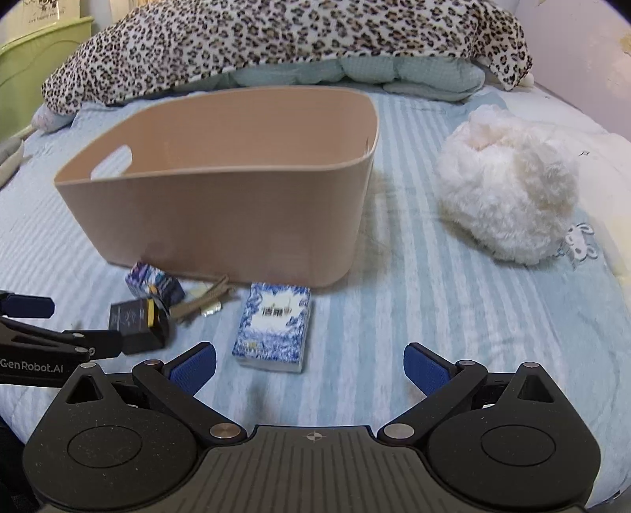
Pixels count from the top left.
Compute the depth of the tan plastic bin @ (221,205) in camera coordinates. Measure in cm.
17.0 cm.
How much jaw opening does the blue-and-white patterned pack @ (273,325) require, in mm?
48 mm.
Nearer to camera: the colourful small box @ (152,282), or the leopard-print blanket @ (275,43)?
The colourful small box.
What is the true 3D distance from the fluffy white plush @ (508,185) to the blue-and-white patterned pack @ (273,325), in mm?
243 mm.
